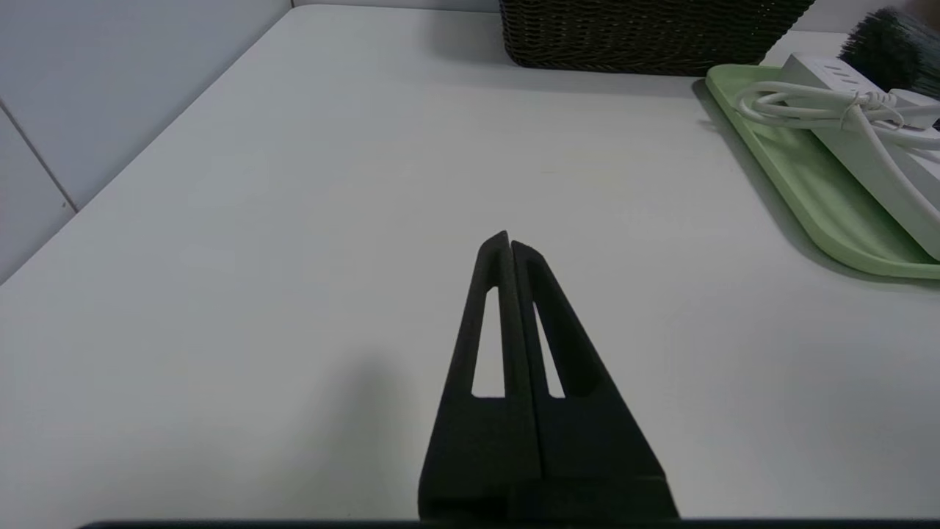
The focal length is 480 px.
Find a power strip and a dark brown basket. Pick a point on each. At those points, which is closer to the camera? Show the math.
Power strip: at (820, 72), depth ≈ 36.8 cm
Dark brown basket: at (670, 37), depth ≈ 40.7 cm
Comparison: 36.8 < 40.7
Answer: power strip
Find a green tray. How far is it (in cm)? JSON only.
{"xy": [847, 222], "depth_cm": 28.5}
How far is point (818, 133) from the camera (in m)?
0.336
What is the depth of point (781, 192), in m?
0.297
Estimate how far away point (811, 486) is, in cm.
17.4
